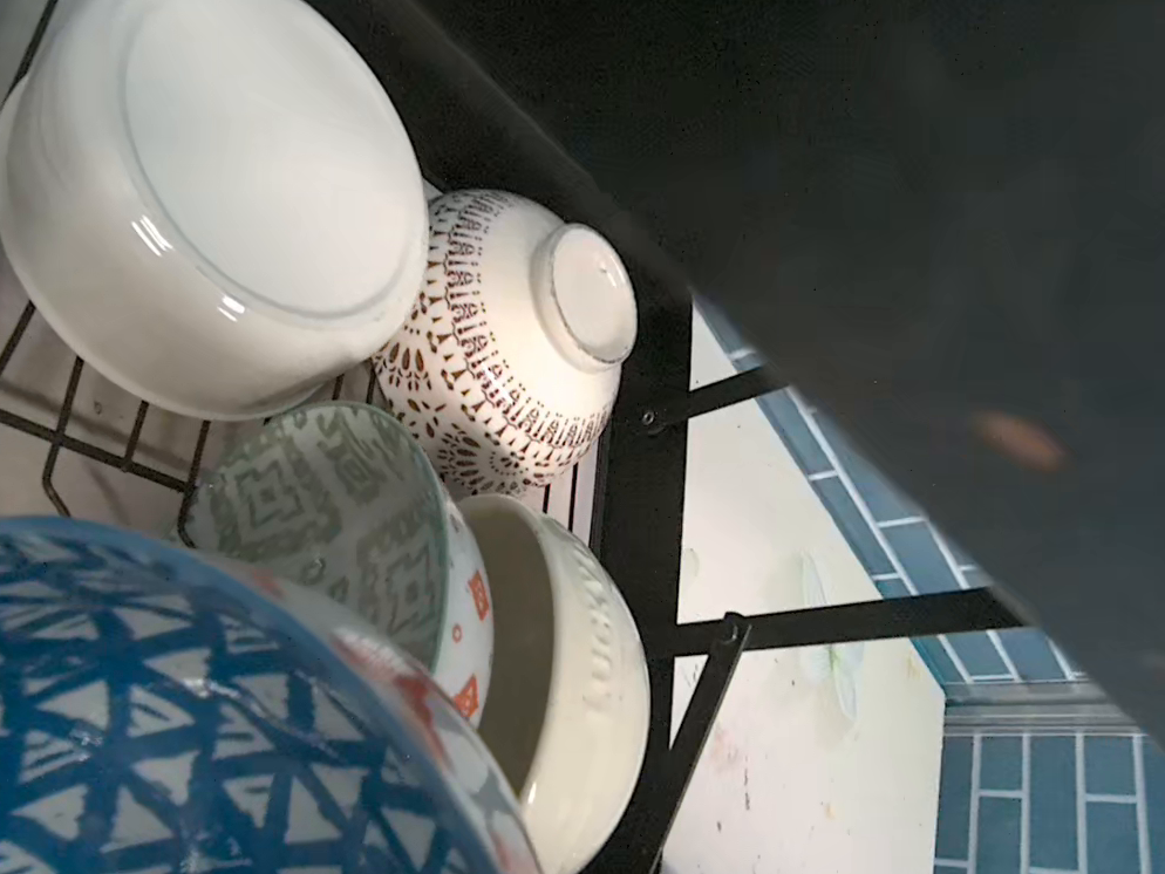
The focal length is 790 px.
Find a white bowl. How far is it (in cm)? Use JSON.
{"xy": [208, 182], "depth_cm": 18.7}
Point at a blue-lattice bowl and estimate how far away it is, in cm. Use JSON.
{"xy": [122, 855], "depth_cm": 13.4}
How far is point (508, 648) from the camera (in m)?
0.197
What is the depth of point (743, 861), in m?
0.445
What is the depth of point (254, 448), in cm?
21.6
